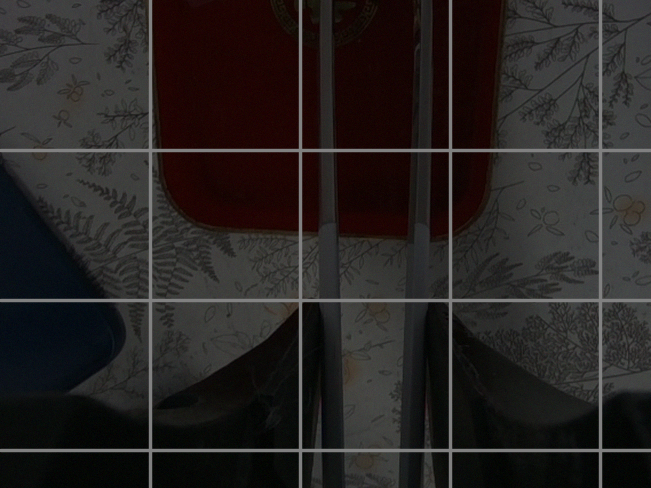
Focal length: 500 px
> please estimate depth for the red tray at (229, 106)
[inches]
10.5
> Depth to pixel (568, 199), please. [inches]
9.7
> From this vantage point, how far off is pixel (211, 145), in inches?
10.8
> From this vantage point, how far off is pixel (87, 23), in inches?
10.7
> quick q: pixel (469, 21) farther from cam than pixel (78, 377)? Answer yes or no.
No.
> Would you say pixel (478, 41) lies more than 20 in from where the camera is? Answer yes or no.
No.
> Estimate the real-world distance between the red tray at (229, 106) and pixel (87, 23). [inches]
3.4
